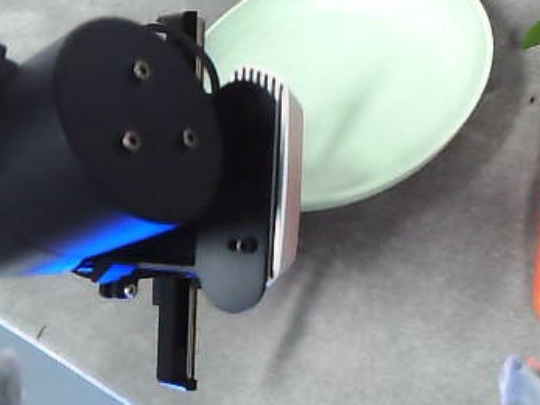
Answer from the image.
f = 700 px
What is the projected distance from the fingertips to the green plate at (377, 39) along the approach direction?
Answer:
Roughly 33.6 cm.
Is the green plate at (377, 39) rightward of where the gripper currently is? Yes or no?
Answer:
Yes.
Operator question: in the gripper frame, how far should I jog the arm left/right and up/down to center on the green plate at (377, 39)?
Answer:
Right: 6.9 cm; up: 3.1 cm.
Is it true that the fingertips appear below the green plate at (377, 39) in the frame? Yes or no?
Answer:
Yes.
